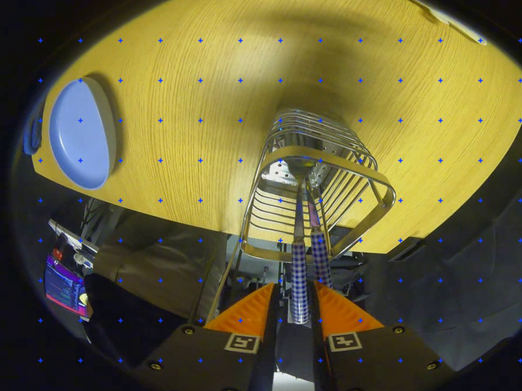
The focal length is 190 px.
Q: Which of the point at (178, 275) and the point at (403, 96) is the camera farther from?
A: point at (178, 275)
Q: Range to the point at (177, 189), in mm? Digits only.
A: 249
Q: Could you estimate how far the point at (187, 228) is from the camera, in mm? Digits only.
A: 519
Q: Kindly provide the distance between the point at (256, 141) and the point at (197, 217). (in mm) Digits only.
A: 174
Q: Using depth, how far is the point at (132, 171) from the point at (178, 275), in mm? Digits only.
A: 298
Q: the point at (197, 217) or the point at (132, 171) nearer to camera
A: point at (132, 171)
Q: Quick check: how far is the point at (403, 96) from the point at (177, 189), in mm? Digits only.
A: 288
